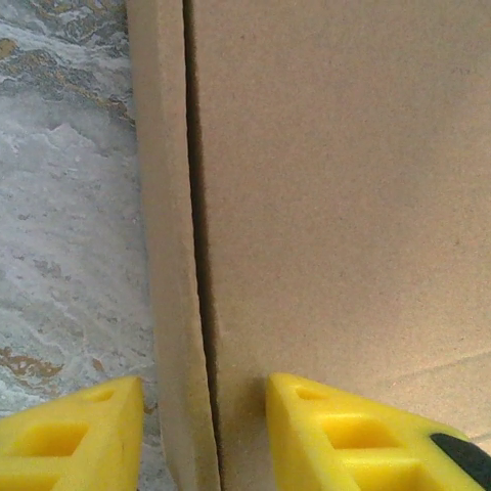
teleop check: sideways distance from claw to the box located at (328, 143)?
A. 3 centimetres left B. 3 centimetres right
B
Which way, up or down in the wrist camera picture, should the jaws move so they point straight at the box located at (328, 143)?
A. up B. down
A
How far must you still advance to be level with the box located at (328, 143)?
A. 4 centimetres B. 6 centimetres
A
